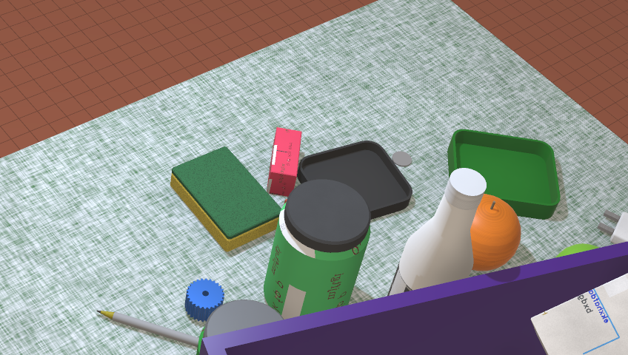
**Depth of the jar at <317, 248> from the viewer? No need to be exact.**
Seen from the camera, the jar at <317, 248> lies at a depth of 99 cm.

**Estimate the camera's range to the point at <457, 96>. No need to be exact.**
In this image, the depth of the point at <457, 96> is roughly 134 cm.

**Distance of the pen at <151, 328> from the lens? No need to be exact.**
The distance from the camera to the pen at <151, 328> is 104 cm.

**Tell me how far into the scene the box at <284, 162> sits, measured from the camera. No need to be exact.**
From the viewpoint of this photo, the box at <284, 162> is 117 cm away.

**I want to know how far the tray at <509, 169> is from the camera. No need to be exact.**
The photo places the tray at <509, 169> at a depth of 127 cm.

**Work out how far the point at <106, 217> is from the camera's viewpoint. No need to be exact.**
The point at <106, 217> sits 113 cm from the camera.

**I'd like the distance from the camera to the point at <551, 291>. No need to be exact.**
Looking through the camera, the point at <551, 291> is about 97 cm away.

